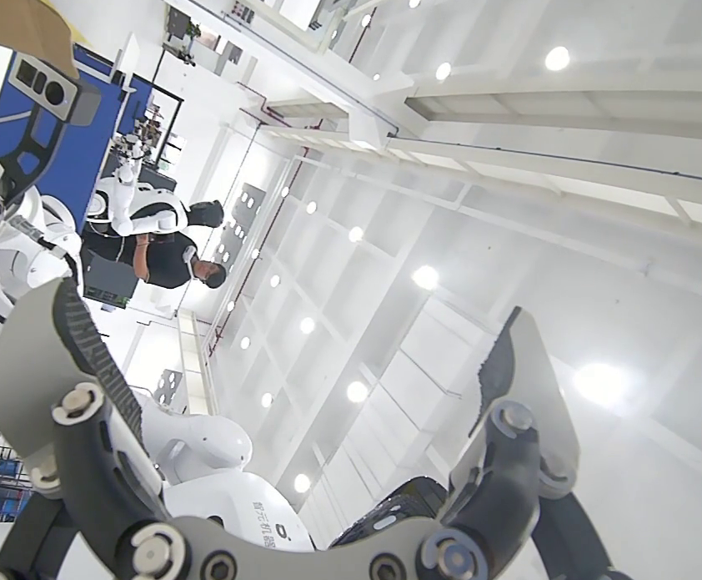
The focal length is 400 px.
**Which is at less depth: pixel (484,335) or pixel (534,380)?
A) pixel (534,380)
B) pixel (484,335)**
A

**Is the camera more than 1.6 meters away from pixel (92,0)?
A) Yes
B) No**
A

**is pixel (93,496) behind pixel (418,429) depth-wise
A) No
B) Yes**
A

**What's the range from the camera to pixel (273,323)?
A) 10.97 meters
B) 5.46 meters
C) 7.74 meters
D) 15.56 meters**
C

**how far apart pixel (186,81) and pixel (92,0)
A) 6.29 meters
B) 4.35 meters
C) 3.00 meters**
B

**Pixel (186,81): less than 15 meters from camera?
A) Yes
B) No**
A

**Using depth, how far is pixel (534,380) from pixel (273,323)?
A) 7.82 meters
B) 2.51 meters
C) 4.43 meters
D) 13.79 meters**
A

